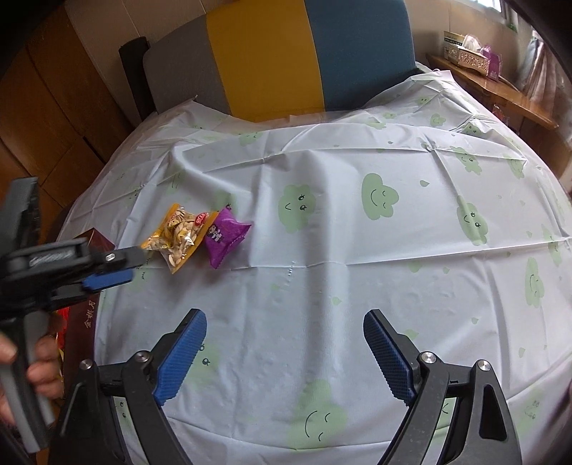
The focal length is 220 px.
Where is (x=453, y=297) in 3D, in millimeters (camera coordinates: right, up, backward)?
(162, -45, -160)

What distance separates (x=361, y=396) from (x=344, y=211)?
0.184 metres

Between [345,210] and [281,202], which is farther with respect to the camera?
[281,202]

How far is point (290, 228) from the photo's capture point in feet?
0.775

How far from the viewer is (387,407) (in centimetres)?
13.0

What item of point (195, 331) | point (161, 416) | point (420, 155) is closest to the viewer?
point (161, 416)

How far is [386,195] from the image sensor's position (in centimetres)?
23.2

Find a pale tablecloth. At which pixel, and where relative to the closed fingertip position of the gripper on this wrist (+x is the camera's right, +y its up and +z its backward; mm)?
[321, 221], offset (39, 66, -101)

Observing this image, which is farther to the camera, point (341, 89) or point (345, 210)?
point (341, 89)

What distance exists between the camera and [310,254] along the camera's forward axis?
0.706ft

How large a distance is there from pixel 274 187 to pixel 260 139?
125mm

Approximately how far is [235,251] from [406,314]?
183mm

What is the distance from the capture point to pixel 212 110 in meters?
0.688

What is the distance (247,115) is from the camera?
0.772 meters

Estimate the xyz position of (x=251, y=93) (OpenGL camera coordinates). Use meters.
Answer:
(-0.129, 0.612, -0.696)

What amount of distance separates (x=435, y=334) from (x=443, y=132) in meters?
0.337

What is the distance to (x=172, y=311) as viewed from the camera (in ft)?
0.702

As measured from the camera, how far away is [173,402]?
162 mm
